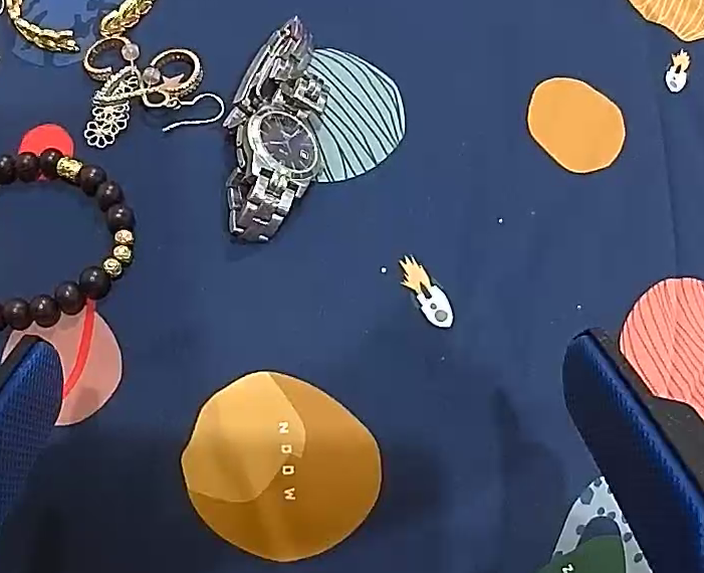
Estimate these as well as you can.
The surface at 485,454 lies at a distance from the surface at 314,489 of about 4.2cm.
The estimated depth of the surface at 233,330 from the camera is 15.7cm.
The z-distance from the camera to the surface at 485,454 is 15.0cm.
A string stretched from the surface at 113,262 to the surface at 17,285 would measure 3.1cm.
